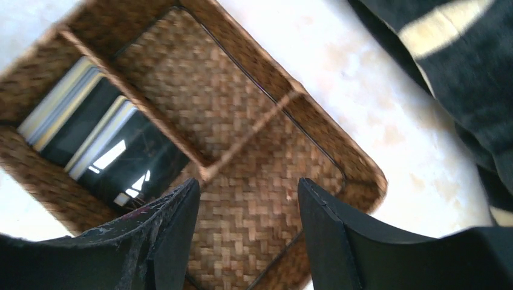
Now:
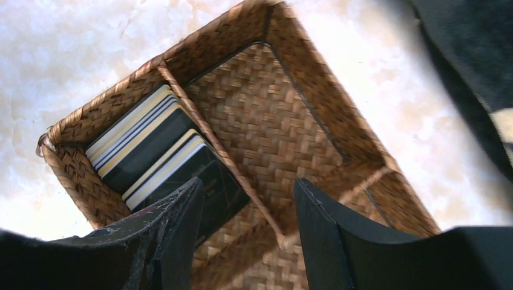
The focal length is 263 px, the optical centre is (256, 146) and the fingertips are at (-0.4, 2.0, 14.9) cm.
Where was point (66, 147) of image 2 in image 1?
out of view
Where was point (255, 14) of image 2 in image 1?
out of view
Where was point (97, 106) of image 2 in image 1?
[11, 77]
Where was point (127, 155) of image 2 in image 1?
[61, 127]
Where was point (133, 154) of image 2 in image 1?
[67, 126]
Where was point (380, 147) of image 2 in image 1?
[284, 73]
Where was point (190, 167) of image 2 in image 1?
[126, 131]
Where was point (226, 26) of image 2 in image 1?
out of view
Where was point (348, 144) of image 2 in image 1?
[272, 86]
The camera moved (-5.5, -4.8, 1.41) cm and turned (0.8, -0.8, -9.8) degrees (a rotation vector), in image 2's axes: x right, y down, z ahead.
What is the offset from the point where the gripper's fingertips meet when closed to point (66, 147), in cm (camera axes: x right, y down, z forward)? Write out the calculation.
Same point in image 1: out of view, so can't triangulate
Estimated depth: about 18.2 cm
Right of the camera: about -13.4 cm
Down from the camera: about 0.1 cm
From the fingertips = (right, down, depth) - fingertips = (-13.4, 0.1, 18.2) - (-0.4, 2.0, 14.9) = (-13.0, -1.9, 3.3) cm
Between the fingers? no
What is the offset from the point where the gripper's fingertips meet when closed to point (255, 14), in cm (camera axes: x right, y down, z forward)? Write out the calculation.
Same point in image 1: out of view, so can't triangulate
Estimated depth: about 19.3 cm
Right of the camera = (x - centre x) * depth / focal length = (255 - 256) * 19.3 / 263 = -0.1 cm
Down from the camera = (y - centre y) * depth / focal length = (14 - 146) * 19.3 / 263 = -9.7 cm
From the fingertips = (right, down, depth) - fingertips = (-0.1, -9.7, 19.3) - (-0.4, 2.0, 14.9) = (0.3, -11.7, 4.4) cm
Between the fingers? no
